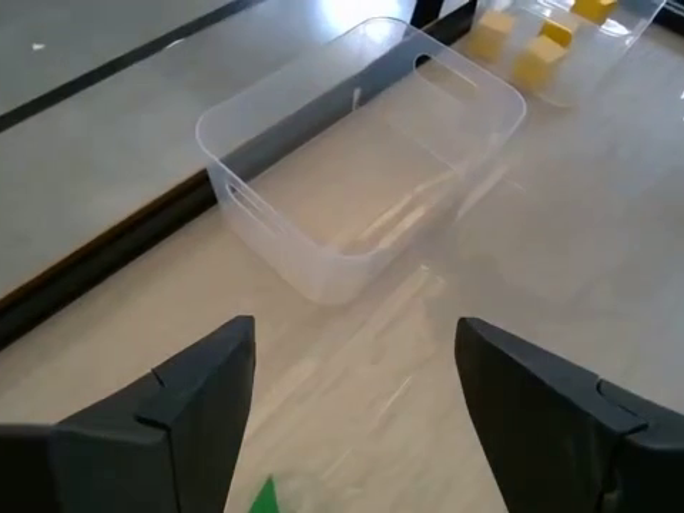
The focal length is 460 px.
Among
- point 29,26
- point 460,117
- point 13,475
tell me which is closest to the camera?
point 13,475

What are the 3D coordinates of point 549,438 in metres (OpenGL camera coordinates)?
(0.031, -0.028, -0.072)

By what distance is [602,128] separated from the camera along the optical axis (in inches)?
17.49

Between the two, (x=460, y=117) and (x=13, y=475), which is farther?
(x=460, y=117)

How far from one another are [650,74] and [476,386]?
538 millimetres

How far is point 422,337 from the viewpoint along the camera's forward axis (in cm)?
31.2

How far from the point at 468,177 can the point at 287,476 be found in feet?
0.883

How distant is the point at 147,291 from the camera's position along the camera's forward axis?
0.300 meters

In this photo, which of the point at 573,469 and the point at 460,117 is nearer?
the point at 573,469

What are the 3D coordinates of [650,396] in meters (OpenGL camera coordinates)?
(0.199, -0.091, -0.313)

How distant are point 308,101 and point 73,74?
1350 millimetres

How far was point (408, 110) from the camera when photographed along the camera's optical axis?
1.388 ft

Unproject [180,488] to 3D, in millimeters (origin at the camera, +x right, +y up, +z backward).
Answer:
(-23, -32, -62)

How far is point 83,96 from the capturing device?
1.309m

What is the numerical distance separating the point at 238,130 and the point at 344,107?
0.120m

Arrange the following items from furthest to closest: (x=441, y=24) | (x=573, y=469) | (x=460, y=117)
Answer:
1. (x=441, y=24)
2. (x=460, y=117)
3. (x=573, y=469)

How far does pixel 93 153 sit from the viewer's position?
3.959 ft

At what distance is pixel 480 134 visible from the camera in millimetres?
420

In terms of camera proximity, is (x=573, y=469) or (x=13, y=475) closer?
(x=13, y=475)

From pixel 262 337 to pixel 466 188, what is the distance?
8.12 inches

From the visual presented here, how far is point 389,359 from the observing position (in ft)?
0.987

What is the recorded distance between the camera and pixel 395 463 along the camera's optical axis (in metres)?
0.269

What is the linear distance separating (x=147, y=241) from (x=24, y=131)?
4.014 feet
